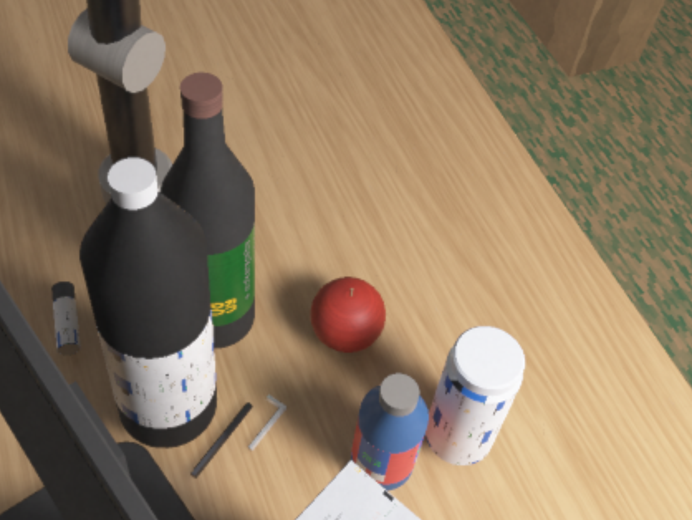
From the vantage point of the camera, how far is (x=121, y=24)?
2.516 feet

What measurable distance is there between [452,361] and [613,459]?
0.216 m

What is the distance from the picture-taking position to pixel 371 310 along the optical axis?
2.738ft

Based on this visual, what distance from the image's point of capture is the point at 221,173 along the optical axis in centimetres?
69.7

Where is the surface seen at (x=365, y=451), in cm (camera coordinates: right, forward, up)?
(1.5, 75.6, -15.5)

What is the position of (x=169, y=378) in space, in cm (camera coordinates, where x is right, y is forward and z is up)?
(-13.6, 70.9, -9.1)

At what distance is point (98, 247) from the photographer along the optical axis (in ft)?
2.005

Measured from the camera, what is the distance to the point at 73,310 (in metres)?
0.859

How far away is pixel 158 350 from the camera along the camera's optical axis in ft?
2.205

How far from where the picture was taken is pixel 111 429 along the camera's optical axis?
31.95 inches

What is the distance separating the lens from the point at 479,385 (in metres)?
0.704

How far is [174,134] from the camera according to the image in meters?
1.022

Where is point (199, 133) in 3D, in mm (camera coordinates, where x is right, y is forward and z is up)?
(-107, 663, 92)
